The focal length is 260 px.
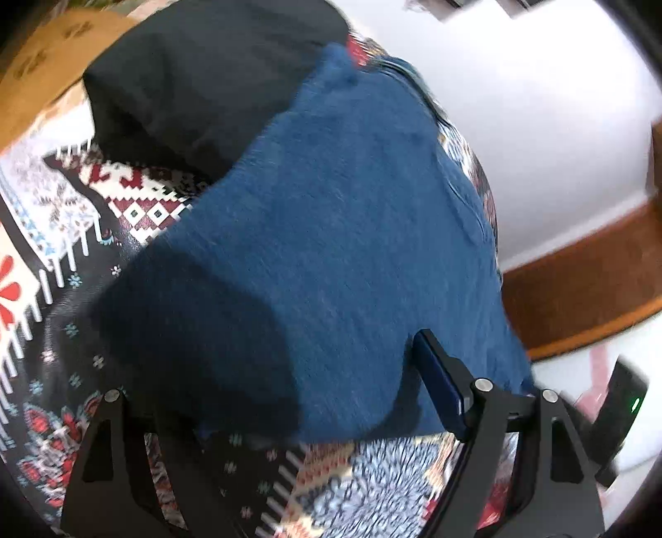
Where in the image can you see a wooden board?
[37, 70]

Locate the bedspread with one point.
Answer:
(351, 488)

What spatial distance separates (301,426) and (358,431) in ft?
0.102

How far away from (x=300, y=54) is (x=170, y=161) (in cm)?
8.6

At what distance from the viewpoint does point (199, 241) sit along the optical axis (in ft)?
0.225

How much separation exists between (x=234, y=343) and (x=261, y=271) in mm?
24

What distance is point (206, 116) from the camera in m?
0.073

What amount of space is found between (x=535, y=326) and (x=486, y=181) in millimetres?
1564

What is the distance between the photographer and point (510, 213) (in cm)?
146.9

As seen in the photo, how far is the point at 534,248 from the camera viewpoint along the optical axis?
66.20 inches

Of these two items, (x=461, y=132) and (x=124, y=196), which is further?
(x=461, y=132)

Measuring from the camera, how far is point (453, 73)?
2.734ft

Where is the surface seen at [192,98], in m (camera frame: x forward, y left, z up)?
(0.068, 0.052, 0.063)

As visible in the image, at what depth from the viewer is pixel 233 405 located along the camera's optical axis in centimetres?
6.6

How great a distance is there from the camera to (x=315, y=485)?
0.303 ft

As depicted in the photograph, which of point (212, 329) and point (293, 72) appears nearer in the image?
point (212, 329)

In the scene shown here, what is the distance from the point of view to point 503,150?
110.0 cm

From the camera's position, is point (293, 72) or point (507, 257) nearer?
point (293, 72)

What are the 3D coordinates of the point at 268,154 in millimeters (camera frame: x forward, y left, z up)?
(80, 22, 39)

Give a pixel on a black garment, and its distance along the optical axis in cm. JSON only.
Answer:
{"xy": [199, 78], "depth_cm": 6.6}
